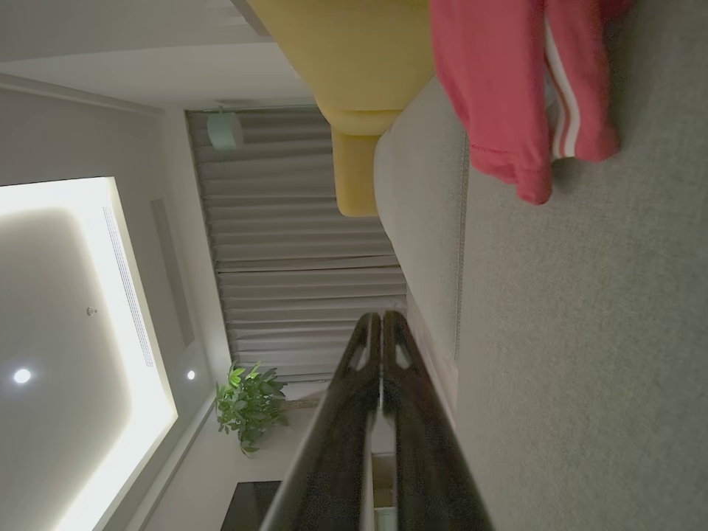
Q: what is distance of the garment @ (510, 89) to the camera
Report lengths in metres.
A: Around 0.178 metres.
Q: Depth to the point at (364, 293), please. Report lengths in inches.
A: That's 157.7 inches.
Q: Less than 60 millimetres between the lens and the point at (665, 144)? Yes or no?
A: no
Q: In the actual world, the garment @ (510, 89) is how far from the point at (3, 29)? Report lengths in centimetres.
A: I'd say 234.6 centimetres.
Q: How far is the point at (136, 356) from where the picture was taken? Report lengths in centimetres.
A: About 305.0 centimetres.
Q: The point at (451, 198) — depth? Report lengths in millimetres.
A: 575 millimetres.
